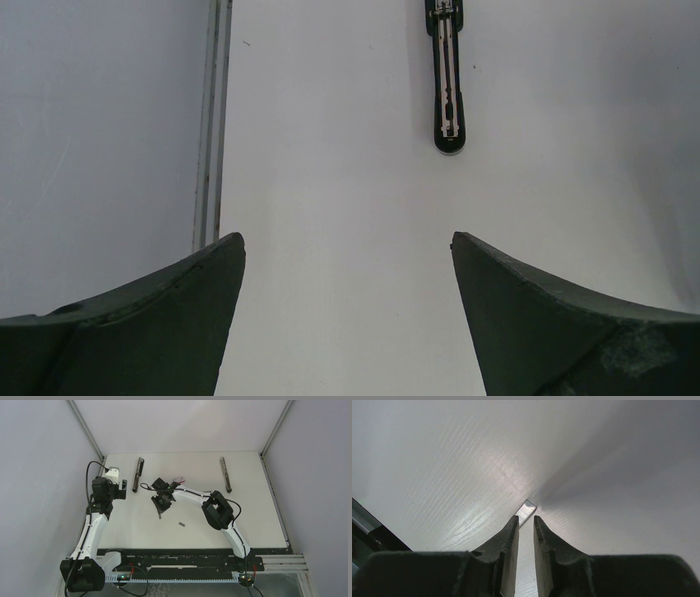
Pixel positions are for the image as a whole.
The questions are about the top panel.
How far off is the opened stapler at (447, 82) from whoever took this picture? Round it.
0.33 meters

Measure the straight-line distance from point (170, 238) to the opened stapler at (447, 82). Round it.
0.34 meters

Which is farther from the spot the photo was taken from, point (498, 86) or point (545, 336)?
point (498, 86)

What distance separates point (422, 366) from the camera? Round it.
0.31 meters

